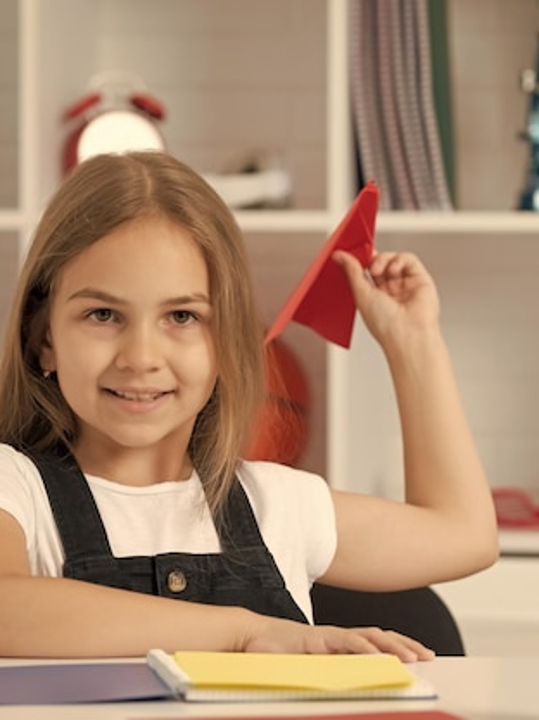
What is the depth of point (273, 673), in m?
1.714
